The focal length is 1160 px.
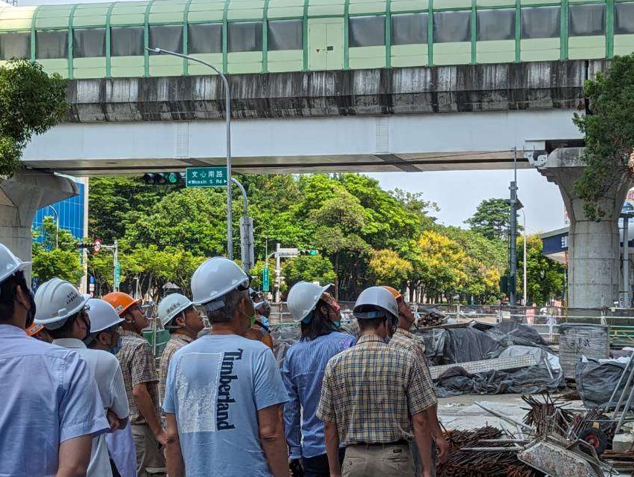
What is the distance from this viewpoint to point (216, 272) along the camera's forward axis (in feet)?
16.4

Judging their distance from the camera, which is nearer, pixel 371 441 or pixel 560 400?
pixel 371 441

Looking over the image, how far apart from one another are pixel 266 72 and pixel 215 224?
41050mm

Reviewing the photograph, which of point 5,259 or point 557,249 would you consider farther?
point 557,249

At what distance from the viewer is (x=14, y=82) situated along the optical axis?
22.3 m

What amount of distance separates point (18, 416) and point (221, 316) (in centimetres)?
156

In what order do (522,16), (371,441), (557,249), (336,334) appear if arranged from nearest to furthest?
(371,441)
(336,334)
(522,16)
(557,249)

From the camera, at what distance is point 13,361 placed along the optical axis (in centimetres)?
346

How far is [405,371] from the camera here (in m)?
5.92

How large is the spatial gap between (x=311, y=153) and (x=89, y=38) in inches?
307

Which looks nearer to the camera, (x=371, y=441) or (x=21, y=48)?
(x=371, y=441)

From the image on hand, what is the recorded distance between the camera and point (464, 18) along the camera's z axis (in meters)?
33.3

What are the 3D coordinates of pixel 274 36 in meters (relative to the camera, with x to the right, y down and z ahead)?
(-1.25, -6.01, 34.63)

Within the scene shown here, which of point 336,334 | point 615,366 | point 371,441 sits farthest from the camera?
point 615,366

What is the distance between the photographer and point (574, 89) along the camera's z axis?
3253 centimetres

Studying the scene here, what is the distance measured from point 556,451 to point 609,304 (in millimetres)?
24465

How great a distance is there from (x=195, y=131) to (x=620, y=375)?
20.9 m

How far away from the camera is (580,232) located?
34.1 meters

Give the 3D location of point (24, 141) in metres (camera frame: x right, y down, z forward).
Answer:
(-5.85, -1.94, 23.38)

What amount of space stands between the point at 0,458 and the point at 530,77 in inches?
1205

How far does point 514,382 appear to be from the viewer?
74.6 feet

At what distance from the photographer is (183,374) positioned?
491 cm

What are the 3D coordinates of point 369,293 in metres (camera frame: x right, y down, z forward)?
(0.28, 0.30, 6.32)
